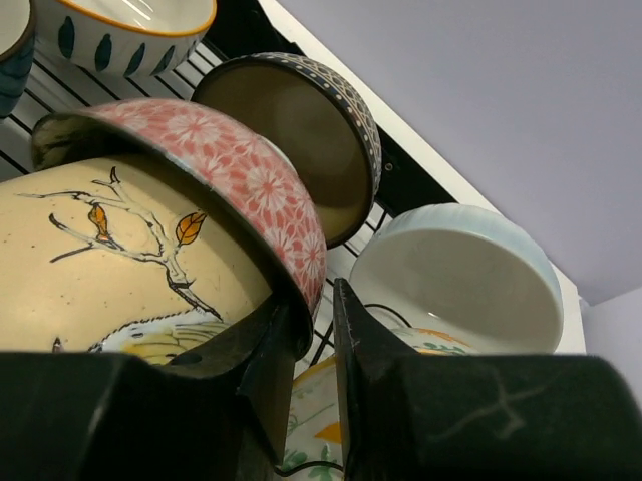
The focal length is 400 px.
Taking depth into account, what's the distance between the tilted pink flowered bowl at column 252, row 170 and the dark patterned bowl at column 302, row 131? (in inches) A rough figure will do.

I get 4 inches.

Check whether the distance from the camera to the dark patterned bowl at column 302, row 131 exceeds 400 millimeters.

No.

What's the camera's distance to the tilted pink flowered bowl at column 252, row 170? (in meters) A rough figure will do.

I'd say 0.11 meters.

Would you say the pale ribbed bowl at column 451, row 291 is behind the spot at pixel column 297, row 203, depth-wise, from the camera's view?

Yes.

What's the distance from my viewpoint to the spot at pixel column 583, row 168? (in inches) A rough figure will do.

I'd say 17 inches.

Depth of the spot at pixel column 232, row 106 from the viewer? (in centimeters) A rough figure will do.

It's roughly 21 centimeters from the lens.

